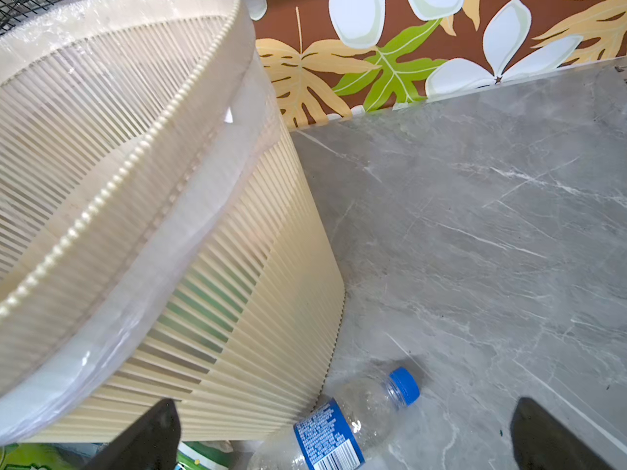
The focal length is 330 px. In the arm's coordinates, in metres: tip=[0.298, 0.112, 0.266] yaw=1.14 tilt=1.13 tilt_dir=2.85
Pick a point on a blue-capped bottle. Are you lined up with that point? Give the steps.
Blue-capped bottle: at (314, 452)
Going straight down, the gripper lands at: (418, 466)
Offset right in the image ≈ -0.076 m
Offset up in the image ≈ 0.008 m
Image right, in the arm's axes = (cos(yaw), sin(yaw)) = (cos(1.14), sin(1.14)) = (0.418, 0.909)
Image up, in the arm's axes = (-sin(yaw), cos(yaw)) = (-0.909, 0.418)
Move = offset right · image right + offset up · image up = -0.076 · (0.418, 0.909) + 0.008 · (-0.909, 0.418) = (-0.039, -0.066) m
Target = tip + move = (0.298, 0.112) + (-0.039, -0.066) = (0.259, 0.046) m
Length of the move = √((-0.039)² + (-0.066)²) = 0.077 m
Lined up (within 0.02 m)? 0.077 ≥ 0.02, so no
